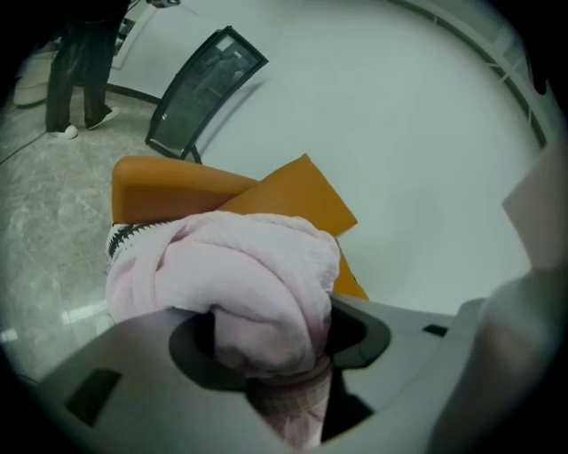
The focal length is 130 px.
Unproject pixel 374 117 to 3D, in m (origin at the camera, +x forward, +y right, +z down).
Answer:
(0.468, 0.445, -0.536)

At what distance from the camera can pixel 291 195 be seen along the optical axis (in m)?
0.46

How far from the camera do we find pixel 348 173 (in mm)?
569

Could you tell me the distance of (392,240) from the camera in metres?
0.52

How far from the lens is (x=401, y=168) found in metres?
0.46

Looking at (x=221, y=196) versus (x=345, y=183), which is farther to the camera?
(x=345, y=183)

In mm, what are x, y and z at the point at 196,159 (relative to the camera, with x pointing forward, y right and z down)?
(1030, -805, -626)

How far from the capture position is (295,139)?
65.3cm

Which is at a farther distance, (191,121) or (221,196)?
(191,121)

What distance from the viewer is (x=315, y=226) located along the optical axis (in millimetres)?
464

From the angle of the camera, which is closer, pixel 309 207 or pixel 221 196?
pixel 221 196

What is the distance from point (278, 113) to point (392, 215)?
843 mm

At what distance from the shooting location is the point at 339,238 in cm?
61.9

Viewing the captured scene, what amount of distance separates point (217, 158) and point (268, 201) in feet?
2.64

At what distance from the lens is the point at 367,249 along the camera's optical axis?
56.9cm

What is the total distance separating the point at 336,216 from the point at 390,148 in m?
0.43

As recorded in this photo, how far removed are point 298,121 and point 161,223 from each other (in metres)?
0.79
